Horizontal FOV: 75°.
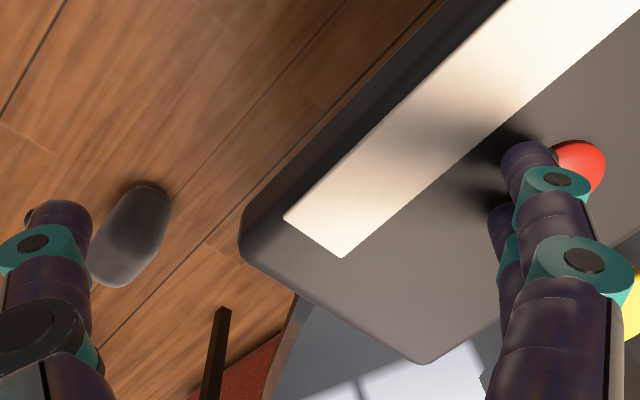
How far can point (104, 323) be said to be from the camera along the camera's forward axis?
4.143 feet

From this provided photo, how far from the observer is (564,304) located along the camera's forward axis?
0.205 feet

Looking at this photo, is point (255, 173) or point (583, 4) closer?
point (583, 4)

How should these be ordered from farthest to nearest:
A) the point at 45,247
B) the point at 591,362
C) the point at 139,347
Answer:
the point at 139,347
the point at 45,247
the point at 591,362

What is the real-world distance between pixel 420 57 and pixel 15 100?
1.037 m

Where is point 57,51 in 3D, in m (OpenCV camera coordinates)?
(-0.522, -0.295, 0.837)

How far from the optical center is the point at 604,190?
0.418ft

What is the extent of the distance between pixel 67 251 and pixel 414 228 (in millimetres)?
94

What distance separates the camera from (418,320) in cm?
15.4

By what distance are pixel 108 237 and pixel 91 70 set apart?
343 mm

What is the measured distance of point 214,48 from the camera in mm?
854

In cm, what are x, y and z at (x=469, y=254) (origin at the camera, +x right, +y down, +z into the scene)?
(4.9, 1.8, 13.8)

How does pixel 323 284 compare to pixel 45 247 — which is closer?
pixel 45 247

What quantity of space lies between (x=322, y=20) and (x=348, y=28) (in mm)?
55

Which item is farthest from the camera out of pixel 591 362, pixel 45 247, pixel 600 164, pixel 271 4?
pixel 271 4

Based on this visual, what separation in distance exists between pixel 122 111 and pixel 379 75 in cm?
92.0

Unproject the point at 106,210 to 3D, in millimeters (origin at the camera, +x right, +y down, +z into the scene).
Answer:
(-531, 26, 1047)

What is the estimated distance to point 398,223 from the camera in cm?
12.9

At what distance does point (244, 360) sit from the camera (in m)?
1.325

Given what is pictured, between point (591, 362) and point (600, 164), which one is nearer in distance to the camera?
point (591, 362)

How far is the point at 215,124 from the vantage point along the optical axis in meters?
0.942

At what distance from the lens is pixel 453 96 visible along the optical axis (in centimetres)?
10.7

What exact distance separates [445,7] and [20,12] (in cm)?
95.7
